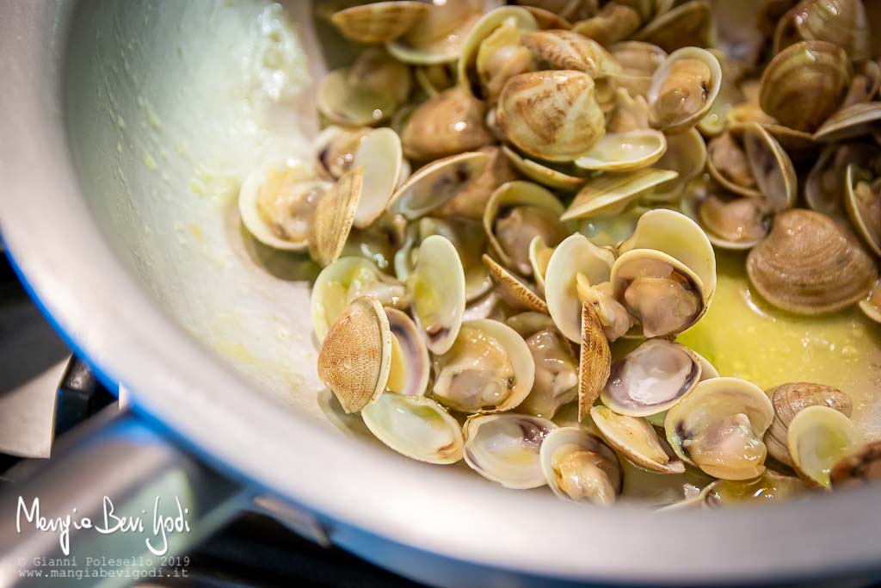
Prompt: What distance is there between the open clam shell at column 357, row 355 and the clam at column 438, row 293 (centimetres)? Format: JSON
Response: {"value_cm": 3.4}

Prompt: Depth to the clam at column 438, row 293, please. In centimetres, please. Format: JSON
Response: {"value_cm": 21.7}

Prompt: Distance of the open clam shell at column 357, row 355 from the lens (centimetres)? Format: JSON
Response: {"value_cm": 19.1}

